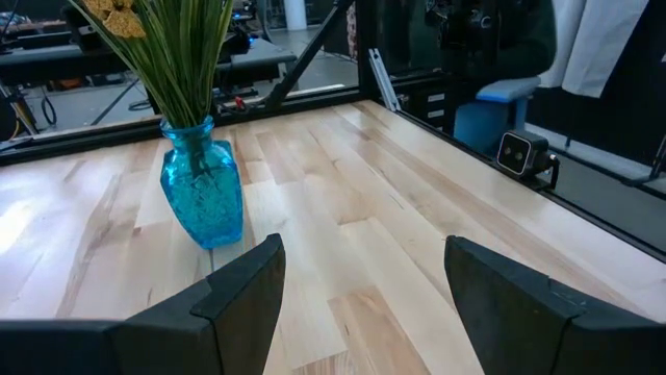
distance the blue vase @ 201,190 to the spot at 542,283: 29.3 centimetres
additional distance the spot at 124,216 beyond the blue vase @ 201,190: 11.0 centimetres
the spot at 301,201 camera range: 42.0 centimetres
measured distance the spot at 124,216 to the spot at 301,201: 22.3 centimetres
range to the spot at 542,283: 7.2 centimetres
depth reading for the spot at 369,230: 35.8 centimetres
